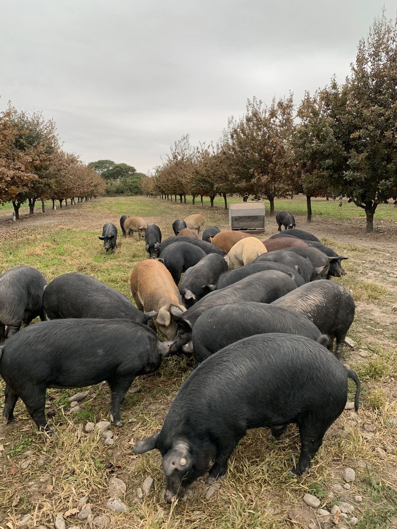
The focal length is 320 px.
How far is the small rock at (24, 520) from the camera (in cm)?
236.3
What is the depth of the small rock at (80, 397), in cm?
381.2
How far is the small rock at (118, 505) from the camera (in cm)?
243.4
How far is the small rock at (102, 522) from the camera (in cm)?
234.4
